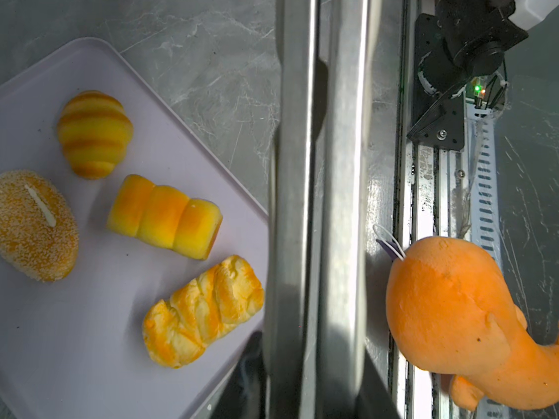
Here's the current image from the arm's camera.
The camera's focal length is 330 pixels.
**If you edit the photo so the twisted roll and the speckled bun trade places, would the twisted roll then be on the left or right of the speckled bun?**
Left.

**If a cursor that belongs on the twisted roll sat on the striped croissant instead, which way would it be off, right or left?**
Left.

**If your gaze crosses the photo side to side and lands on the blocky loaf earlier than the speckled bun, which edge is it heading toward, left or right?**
Left.

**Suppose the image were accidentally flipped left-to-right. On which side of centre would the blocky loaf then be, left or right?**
Right.

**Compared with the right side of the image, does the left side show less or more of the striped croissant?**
More.

